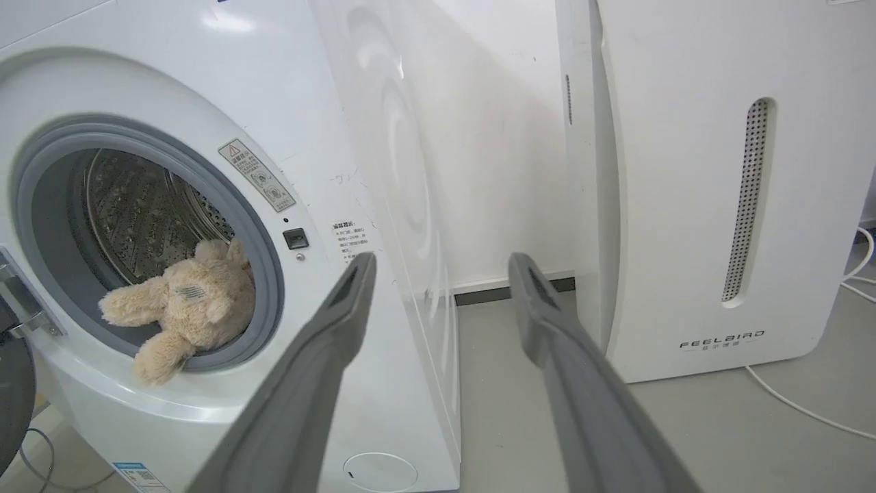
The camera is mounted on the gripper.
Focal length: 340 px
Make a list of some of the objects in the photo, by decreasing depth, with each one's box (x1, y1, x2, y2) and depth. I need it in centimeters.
- beige plush toy: [99, 239, 255, 385]; 44.2 cm
- white air purifier: [556, 0, 876, 382]; 43.0 cm
- white washing machine: [0, 0, 461, 493]; 32.2 cm

